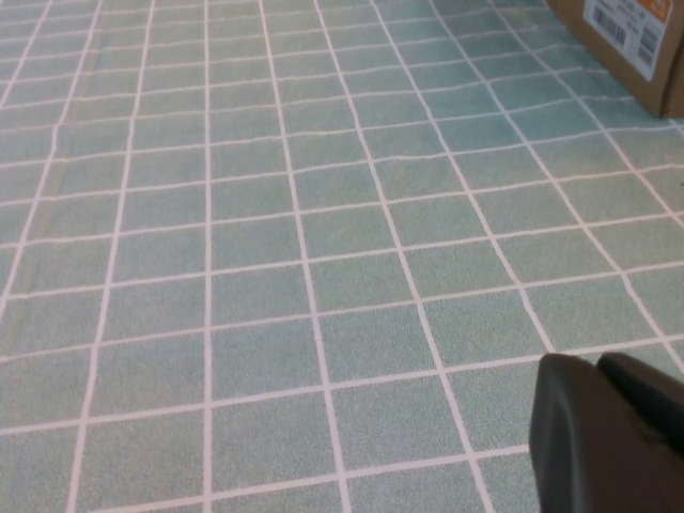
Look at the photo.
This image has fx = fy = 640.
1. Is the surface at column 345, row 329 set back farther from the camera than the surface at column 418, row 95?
no
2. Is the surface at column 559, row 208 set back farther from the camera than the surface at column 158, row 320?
yes
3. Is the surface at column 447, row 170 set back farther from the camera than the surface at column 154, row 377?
yes
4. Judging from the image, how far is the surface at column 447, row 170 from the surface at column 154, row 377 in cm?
19.9
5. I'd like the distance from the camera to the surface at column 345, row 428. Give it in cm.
24.7
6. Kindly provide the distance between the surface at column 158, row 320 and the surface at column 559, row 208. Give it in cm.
20.9
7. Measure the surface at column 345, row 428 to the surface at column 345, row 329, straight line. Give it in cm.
5.0
